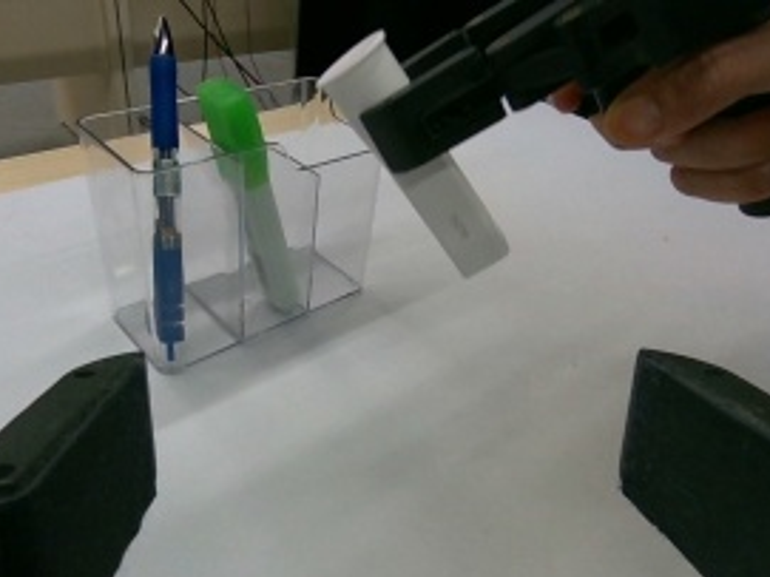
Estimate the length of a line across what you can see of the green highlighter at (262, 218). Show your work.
Actual span ~ 11.7 cm
Edges: (219, 79), (291, 313)
Span in pixels = sqrt((291 - 219)**2 + (313 - 79)**2) = 245 px
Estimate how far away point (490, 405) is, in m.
0.292
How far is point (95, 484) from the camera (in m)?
0.078
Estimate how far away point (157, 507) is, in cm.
23.4
